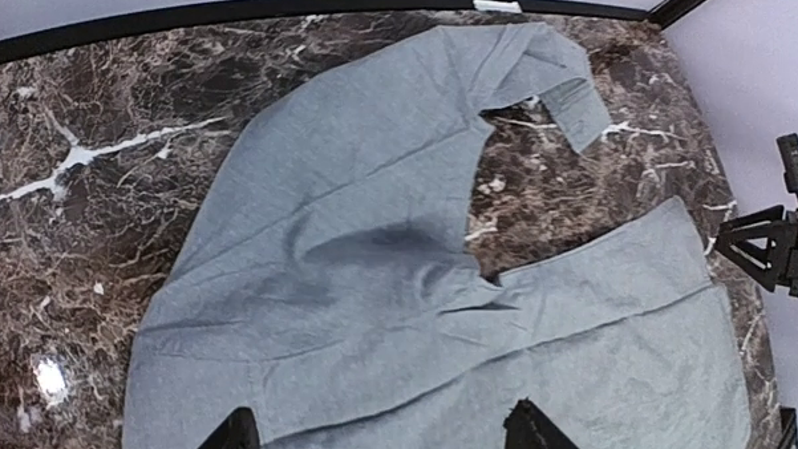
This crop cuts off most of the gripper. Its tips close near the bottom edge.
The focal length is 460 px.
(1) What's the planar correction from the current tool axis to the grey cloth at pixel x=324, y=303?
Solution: 3.3 centimeters to the left, 8.9 centimeters down
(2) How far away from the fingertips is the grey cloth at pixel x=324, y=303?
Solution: 18.3 centimeters
